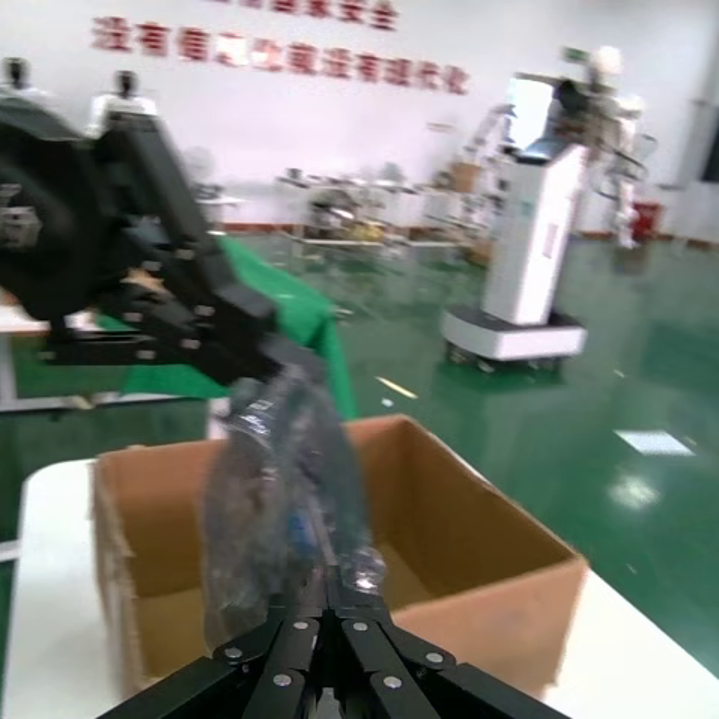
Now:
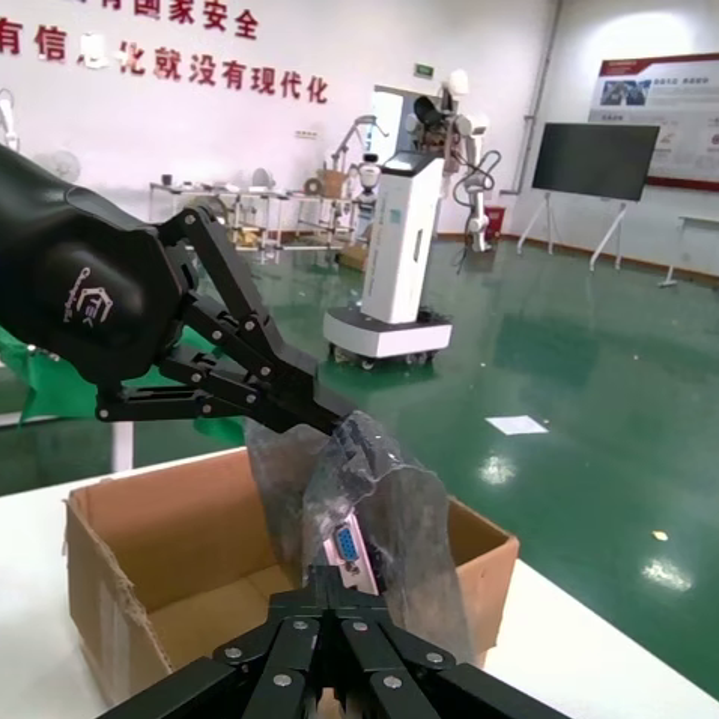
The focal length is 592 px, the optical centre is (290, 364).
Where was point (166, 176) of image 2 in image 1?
[293, 170]
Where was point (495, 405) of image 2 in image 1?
[633, 420]
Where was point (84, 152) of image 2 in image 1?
[221, 149]
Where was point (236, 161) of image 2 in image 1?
[367, 156]
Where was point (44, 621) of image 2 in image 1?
[80, 584]
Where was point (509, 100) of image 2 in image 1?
[675, 83]
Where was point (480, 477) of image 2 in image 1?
[601, 496]
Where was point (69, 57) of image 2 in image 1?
[211, 57]
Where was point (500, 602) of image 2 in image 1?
[560, 633]
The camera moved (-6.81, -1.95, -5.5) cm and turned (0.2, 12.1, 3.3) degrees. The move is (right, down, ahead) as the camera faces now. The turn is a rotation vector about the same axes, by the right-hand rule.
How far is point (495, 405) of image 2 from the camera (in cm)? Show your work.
Same point in image 1: (633, 420)
Lens distortion: small
Corrected for the turn = (633, 420) rotated by (-0.2, -12.1, -3.3) degrees = (485, 402)
Disparity in x = 485 − 495 = -10 px
Pixels from centre = 485 − 290 = 195 px
Depth = (focal length × move right − pixels from centre × move ahead) ÷ disparity = (592 × (-6.81) − 195 × (-5.5)) ÷ (-10) = (-4031.52 − (-1072.5)) ÷ (-10) = -2959.02 ÷ (-10) = 295.9 cm
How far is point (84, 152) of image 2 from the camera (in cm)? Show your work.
Same point in image 1: (221, 149)
Lens distortion: small
Corrected for the turn = (221, 149) rotated by (-0.2, -12.1, -3.3) degrees = (76, 149)
Disparity in x = 76 − 84 = -8 px, too small to triangulate
Depth ≈ 560.4 cm
